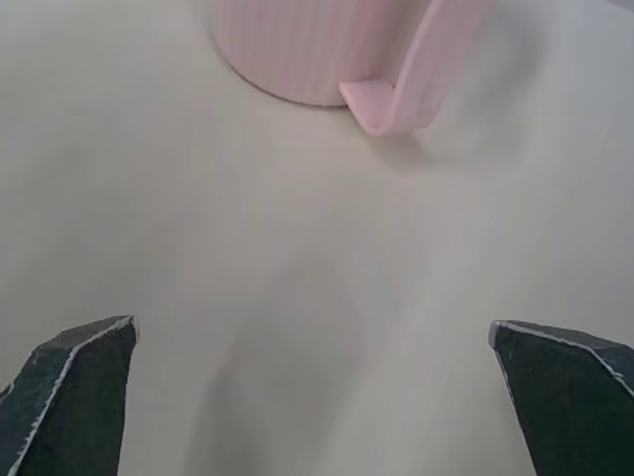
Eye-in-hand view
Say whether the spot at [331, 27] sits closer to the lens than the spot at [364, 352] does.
no
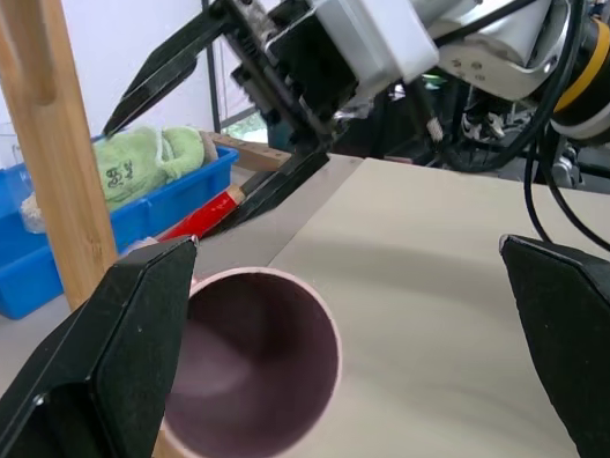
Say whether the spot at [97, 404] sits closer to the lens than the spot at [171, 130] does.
yes
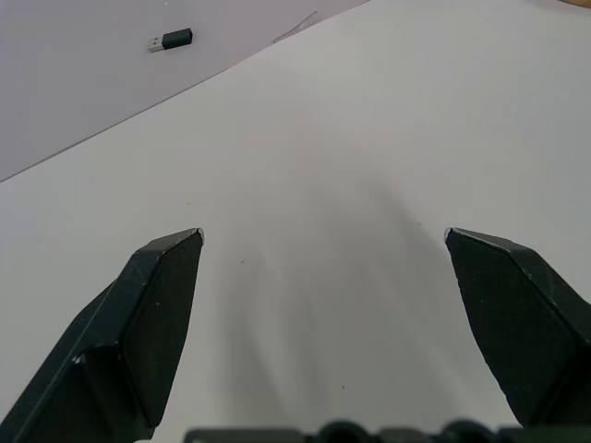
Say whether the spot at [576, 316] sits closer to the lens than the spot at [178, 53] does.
yes
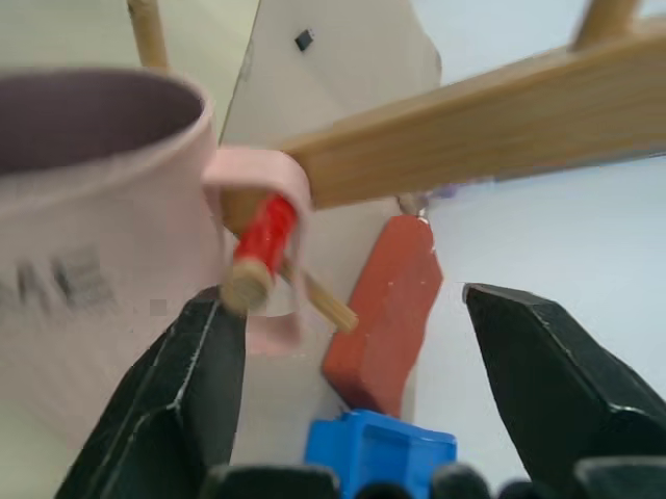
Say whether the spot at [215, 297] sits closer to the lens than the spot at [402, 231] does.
yes
